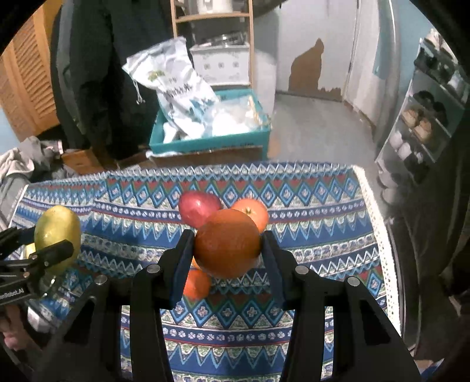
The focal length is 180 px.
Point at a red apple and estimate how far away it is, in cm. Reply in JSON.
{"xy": [196, 206], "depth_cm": 26.7}
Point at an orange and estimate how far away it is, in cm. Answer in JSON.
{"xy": [227, 243], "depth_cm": 10.2}
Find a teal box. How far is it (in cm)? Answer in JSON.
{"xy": [260, 137], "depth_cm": 48.7}
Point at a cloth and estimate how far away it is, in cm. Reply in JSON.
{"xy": [234, 334], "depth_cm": 19.7}
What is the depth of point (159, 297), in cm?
6.3
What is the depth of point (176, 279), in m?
0.076
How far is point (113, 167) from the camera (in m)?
0.892
